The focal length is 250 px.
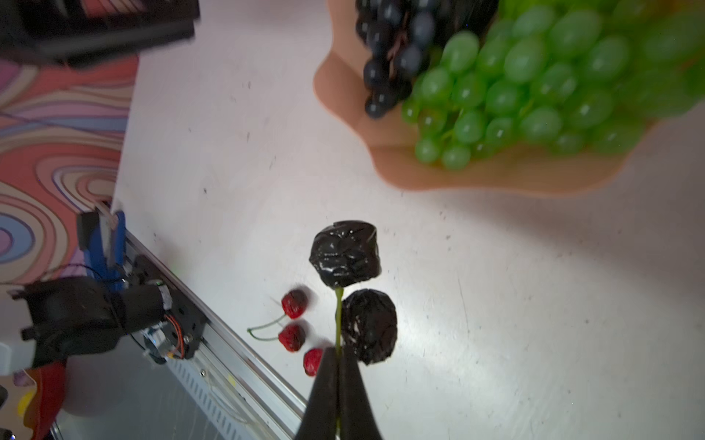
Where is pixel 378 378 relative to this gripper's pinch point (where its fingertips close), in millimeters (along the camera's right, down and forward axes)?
(39, 95, 146)

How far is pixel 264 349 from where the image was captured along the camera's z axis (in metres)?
0.31

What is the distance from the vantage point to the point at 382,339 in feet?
0.35

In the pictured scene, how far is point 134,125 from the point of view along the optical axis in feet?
1.52

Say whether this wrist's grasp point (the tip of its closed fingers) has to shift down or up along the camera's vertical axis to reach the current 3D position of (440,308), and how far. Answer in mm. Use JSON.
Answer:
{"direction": "down", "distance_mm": 23}

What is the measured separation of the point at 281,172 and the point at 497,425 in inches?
11.91

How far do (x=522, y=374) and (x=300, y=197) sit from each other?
249 mm

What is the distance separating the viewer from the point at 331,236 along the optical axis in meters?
0.11

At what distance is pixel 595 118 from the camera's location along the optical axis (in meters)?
0.12

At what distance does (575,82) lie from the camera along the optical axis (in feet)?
0.38

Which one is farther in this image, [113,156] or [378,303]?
[113,156]

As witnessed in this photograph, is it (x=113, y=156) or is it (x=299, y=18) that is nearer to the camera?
(x=299, y=18)

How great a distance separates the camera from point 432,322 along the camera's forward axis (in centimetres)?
21.9

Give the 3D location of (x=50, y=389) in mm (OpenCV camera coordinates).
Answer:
(-657, 367, 560)

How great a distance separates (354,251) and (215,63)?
387 millimetres

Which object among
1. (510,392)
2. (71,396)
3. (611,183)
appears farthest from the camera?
(71,396)

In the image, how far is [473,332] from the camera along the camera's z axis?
20.4 cm

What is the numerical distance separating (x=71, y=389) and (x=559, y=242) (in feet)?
3.09

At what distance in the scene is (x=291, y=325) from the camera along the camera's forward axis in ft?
0.92

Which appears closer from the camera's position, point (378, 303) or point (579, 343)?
point (378, 303)

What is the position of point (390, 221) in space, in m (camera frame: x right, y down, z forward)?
(0.049, 0.003, 0.238)

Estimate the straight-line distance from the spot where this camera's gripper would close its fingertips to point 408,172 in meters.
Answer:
0.12

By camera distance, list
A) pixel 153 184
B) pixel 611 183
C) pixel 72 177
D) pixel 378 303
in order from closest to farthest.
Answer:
1. pixel 378 303
2. pixel 611 183
3. pixel 153 184
4. pixel 72 177

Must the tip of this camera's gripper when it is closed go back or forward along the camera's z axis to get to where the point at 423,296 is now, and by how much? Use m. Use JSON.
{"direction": "forward", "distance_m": 0.128}

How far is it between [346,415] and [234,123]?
0.35 m

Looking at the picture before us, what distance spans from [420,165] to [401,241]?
0.08 metres

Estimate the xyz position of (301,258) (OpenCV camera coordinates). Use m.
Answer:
(-0.043, 0.043, 0.284)
